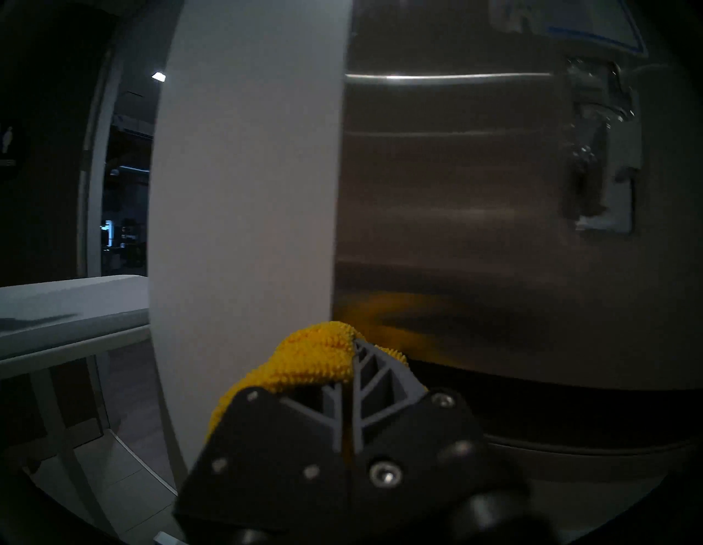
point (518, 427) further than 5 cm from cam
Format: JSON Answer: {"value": true}
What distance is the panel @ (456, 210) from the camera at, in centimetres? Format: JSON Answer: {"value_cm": 11.7}
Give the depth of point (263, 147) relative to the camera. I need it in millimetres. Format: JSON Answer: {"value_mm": 220}
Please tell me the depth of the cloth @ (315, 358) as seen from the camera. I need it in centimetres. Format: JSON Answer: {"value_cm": 8.6}
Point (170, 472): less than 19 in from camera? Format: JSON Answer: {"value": false}
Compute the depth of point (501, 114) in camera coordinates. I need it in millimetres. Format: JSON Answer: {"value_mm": 105}
